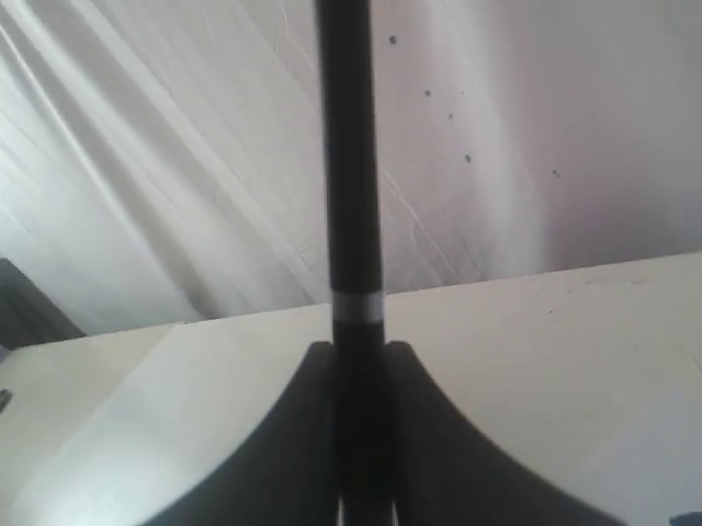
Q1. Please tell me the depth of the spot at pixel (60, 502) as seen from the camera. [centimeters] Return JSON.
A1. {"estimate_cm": 94.4}

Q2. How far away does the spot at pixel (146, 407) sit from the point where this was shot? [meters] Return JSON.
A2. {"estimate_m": 1.066}

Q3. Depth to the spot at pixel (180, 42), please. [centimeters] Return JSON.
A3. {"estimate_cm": 88.2}

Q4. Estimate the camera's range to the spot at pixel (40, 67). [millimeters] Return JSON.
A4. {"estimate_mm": 1123}

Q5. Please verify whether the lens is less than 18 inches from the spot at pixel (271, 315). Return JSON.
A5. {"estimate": false}

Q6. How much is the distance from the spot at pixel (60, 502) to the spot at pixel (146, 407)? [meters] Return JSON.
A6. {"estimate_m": 0.204}

